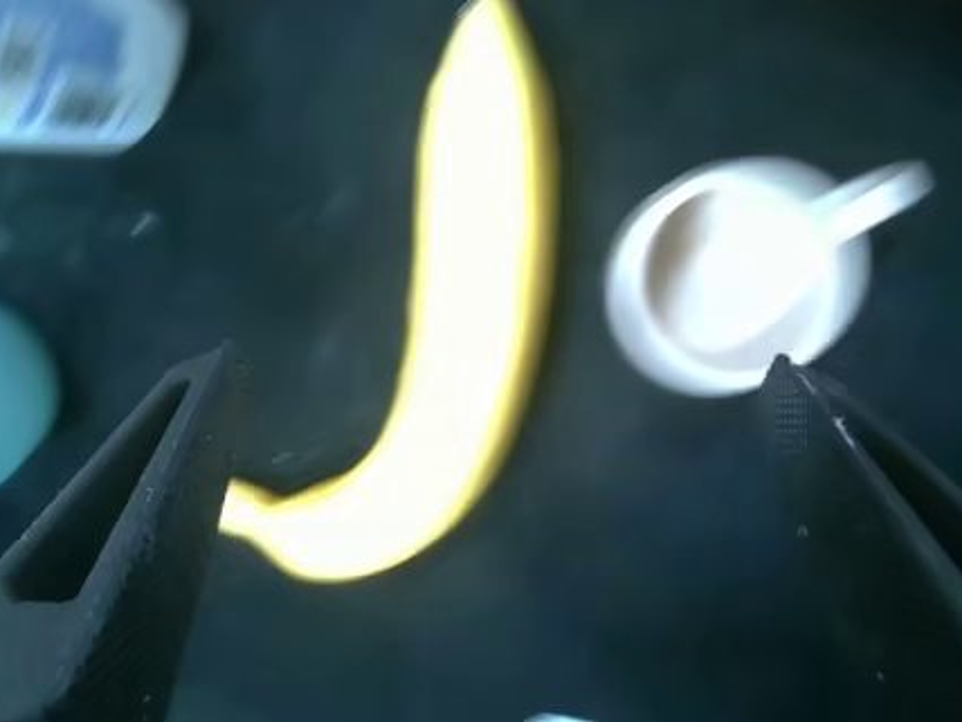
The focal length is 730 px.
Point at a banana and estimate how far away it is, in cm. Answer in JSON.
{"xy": [441, 358], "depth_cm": 20.4}
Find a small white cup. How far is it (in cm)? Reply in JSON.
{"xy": [736, 268], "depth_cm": 20.5}
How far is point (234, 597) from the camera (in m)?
0.28
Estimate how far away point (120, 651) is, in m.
0.08
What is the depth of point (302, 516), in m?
0.24
